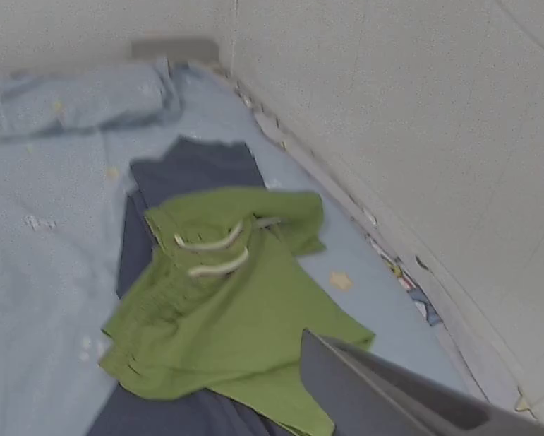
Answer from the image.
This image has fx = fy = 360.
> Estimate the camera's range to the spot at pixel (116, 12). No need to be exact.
The z-distance from the camera to the spot at pixel (116, 12) is 1456 mm.
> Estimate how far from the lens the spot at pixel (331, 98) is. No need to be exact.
Judging by eye, the spot at pixel (331, 98) is 736 mm from the camera.
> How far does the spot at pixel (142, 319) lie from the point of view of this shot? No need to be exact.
The distance from the camera to the spot at pixel (142, 319) is 380 mm.
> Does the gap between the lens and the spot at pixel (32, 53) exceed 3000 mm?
No
